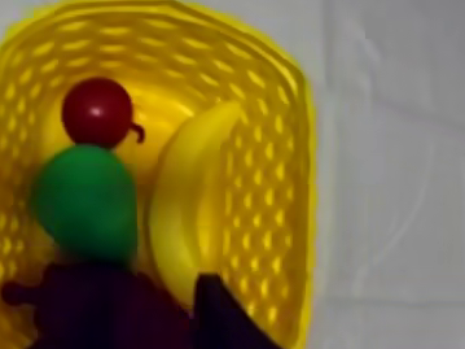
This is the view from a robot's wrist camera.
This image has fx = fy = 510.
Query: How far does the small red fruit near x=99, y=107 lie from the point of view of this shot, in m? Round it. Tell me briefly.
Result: The small red fruit near x=99, y=107 lies at roughly 0.31 m from the camera.
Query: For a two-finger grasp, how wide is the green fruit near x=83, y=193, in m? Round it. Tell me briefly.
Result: The width of the green fruit near x=83, y=193 is 0.06 m.
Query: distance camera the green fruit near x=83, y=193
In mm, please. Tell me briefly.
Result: Seen from the camera, the green fruit near x=83, y=193 lies at a depth of 285 mm.
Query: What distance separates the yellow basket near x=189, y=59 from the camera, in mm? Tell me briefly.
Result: The estimated depth of the yellow basket near x=189, y=59 from the camera is 316 mm.
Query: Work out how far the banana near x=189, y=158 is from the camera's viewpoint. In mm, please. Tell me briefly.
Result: The camera sees the banana near x=189, y=158 at a depth of 351 mm.
